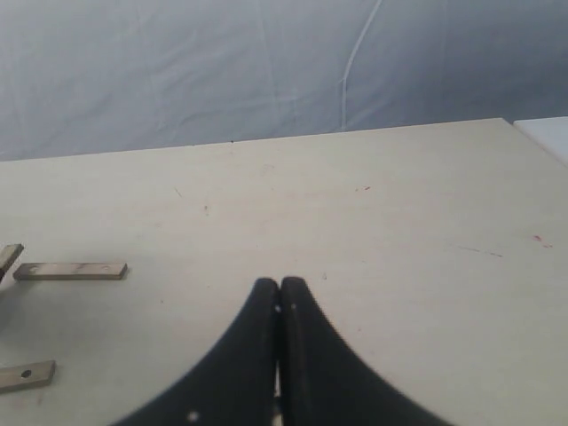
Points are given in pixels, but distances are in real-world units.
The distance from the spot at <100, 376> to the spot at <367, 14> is sixty-four centimetres.
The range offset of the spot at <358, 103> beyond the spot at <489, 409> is fifty centimetres.
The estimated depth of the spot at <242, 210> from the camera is fifty-one centimetres.
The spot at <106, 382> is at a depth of thirty-two centimetres.
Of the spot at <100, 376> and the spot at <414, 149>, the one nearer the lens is the spot at <100, 376>.
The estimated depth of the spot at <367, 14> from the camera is seventy-two centimetres.
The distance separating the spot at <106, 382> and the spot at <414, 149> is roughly forty-seven centimetres.
